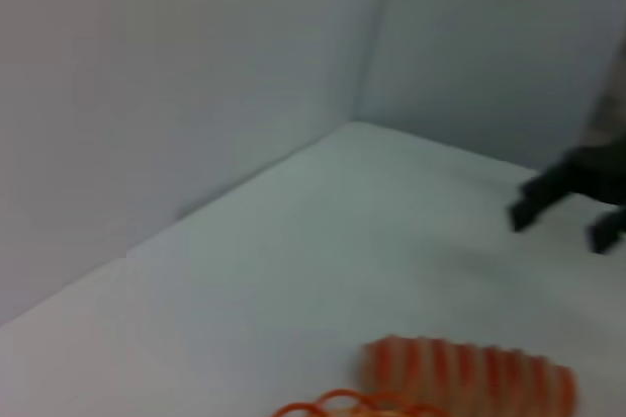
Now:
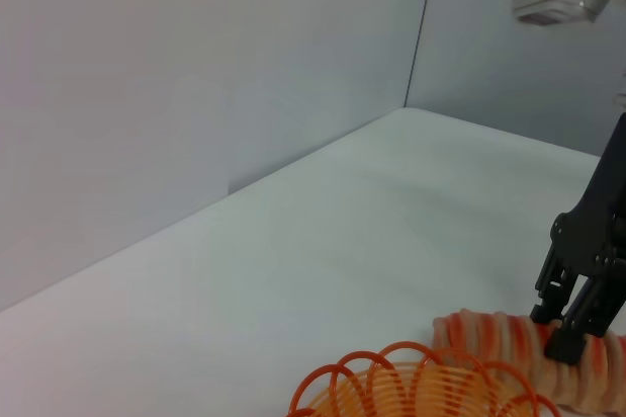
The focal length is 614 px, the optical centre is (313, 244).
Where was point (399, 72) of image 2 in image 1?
[345, 88]
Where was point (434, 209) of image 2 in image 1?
[377, 232]
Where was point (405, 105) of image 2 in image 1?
[354, 118]
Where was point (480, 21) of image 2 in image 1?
[422, 39]
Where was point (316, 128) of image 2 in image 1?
[262, 150]
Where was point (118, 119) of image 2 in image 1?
[54, 165]
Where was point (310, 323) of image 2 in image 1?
[253, 362]
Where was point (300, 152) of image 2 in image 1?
[247, 175]
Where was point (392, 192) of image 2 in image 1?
[337, 216]
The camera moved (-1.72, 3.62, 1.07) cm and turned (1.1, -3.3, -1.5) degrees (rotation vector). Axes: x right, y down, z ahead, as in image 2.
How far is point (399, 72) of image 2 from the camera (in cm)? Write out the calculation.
In image 1: (345, 88)
Lens distortion: small
Without the rotation = (345, 88) rotated by (-1.1, 3.3, 1.5) degrees = (384, 101)
Parallax in y = 101 - 72 = 29 px
Pixels from centre = 101 - 244 = -143 px
Depth = (focal length × move down - pixels from centre × move ahead) / parallax = (614 × 3.62 - (-143) × 1.07) / 29 = (2222.68 - (-153.01)) / 29 = 2375.69 / 29 = 81.9 cm
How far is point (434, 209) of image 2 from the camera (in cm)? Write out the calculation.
In image 1: (377, 232)
Lens distortion: small
Without the rotation = (377, 232) rotated by (-1.1, 3.3, 1.5) degrees = (413, 246)
Parallax in y = 246 - 209 = 37 px
Pixels from centre = 246 - 244 = 2 px
Depth = (focal length × move down - pixels from centre × move ahead) / parallax = (614 × 3.62 - 2 × 1.07) / 37 = (2222.68 - 2.14) / 37 = 2220.54 / 37 = 60.0 cm
